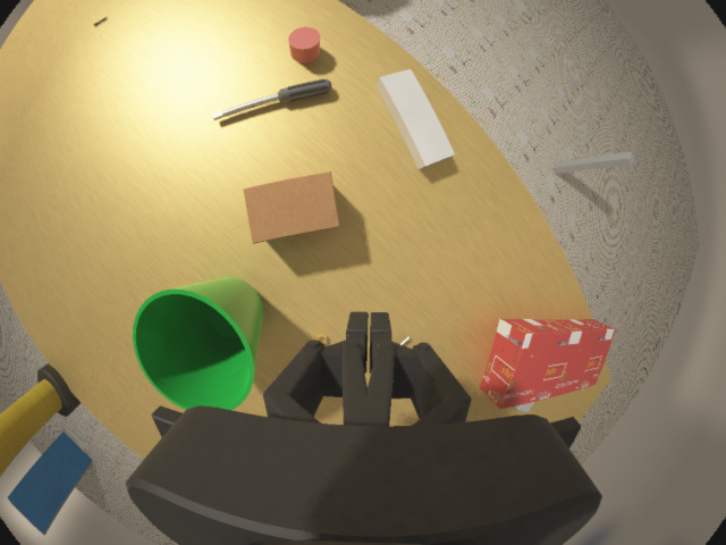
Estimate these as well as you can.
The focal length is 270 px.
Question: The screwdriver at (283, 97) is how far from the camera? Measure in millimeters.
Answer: Approx. 200 mm

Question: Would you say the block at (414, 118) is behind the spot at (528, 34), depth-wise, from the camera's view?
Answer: No

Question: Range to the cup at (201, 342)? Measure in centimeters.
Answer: Approx. 21.1 cm

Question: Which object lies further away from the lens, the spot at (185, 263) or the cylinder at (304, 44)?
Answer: The spot at (185, 263)

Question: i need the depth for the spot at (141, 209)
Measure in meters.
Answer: Approx. 0.206 m

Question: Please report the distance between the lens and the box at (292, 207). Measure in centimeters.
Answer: Approx. 19.0 cm

